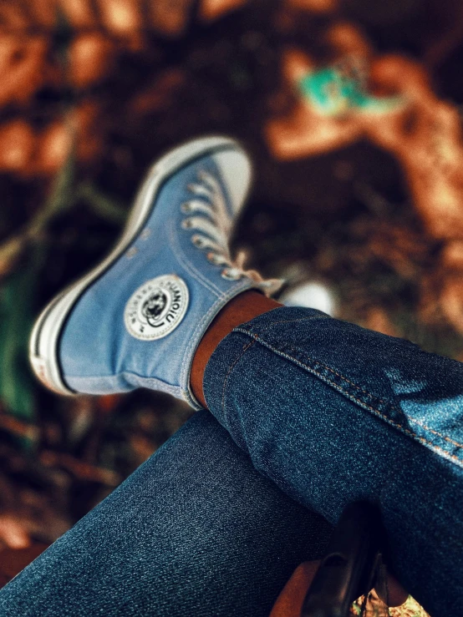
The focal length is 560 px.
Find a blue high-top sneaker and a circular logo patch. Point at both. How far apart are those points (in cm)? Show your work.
Blue high-top sneaker: pixel (155, 282), depth ~ 45.5 cm
Circular logo patch: pixel (156, 307), depth ~ 43.2 cm
Offset across the image ~ 2.1 cm
Depth offset = 45.5 - 43.2 = 2.3 cm
Total distance = sqrt(offset across the image**2 + depth offset**2) = sqrt(2.1**2 + 2.3**2) = 3.1 cm
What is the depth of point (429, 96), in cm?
65.9
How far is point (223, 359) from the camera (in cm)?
36.6
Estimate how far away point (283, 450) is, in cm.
34.4
